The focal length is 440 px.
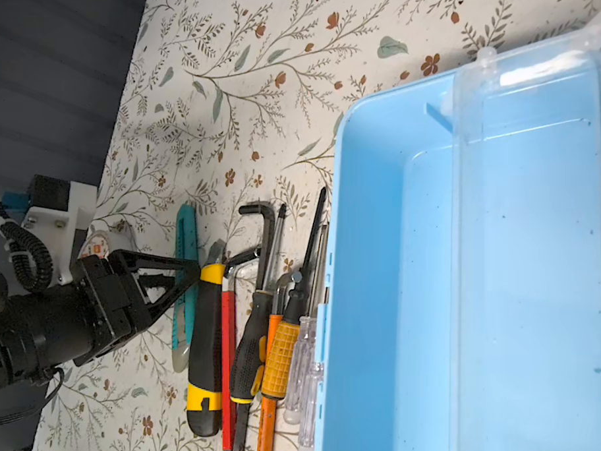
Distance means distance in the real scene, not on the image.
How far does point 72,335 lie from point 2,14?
45.9cm

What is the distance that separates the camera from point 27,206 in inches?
16.37

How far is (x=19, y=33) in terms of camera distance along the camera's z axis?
2.186ft

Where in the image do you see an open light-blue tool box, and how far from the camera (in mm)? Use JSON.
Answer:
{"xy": [393, 328], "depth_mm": 285}

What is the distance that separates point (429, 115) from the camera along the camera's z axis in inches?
10.60

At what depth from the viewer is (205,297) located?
1.458ft

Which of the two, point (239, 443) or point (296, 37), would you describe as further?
point (296, 37)

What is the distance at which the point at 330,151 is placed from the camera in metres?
0.386

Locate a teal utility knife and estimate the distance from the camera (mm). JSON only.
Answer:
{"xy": [187, 226], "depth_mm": 499}

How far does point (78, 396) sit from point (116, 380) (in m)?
0.089

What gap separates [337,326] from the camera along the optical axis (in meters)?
0.249

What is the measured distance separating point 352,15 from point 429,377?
297 millimetres

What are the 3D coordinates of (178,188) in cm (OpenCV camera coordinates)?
(-12.8, -3.8, 54.4)

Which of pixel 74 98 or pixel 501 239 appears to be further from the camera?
pixel 74 98

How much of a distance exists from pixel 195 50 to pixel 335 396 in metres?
0.460

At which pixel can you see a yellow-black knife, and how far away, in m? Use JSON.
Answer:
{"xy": [205, 355], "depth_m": 0.423}

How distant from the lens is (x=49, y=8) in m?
0.686

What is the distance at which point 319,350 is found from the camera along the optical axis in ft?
0.823

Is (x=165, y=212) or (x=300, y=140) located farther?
(x=165, y=212)

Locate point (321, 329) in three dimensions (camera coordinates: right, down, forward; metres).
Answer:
(0.014, 0.055, 0.255)
